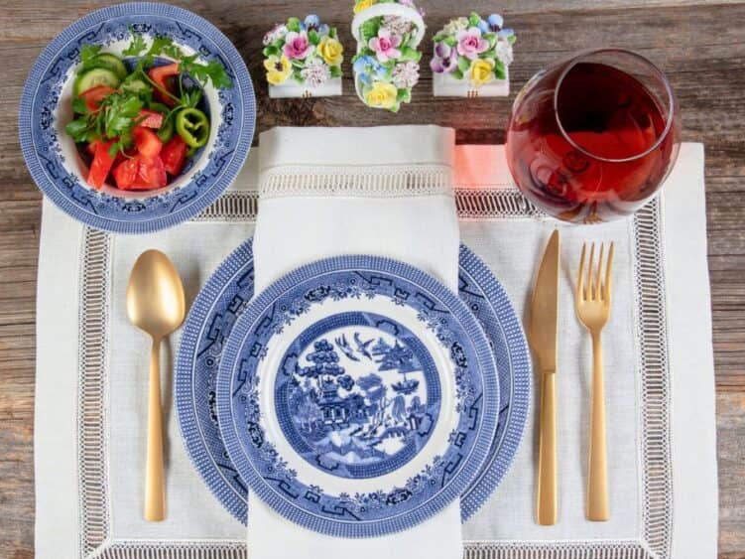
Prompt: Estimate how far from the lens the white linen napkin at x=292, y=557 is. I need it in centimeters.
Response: Roughly 70cm from the viewpoint.

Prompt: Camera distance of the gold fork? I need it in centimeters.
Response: Around 71cm.

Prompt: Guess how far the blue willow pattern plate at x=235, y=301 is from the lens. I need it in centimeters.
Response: About 71cm.

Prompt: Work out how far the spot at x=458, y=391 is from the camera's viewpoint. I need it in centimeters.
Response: Around 69cm.

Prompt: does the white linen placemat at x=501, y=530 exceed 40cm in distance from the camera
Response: Yes.

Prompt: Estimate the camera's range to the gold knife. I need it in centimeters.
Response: Approximately 71cm.

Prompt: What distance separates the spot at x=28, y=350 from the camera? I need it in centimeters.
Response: Close to 76cm.

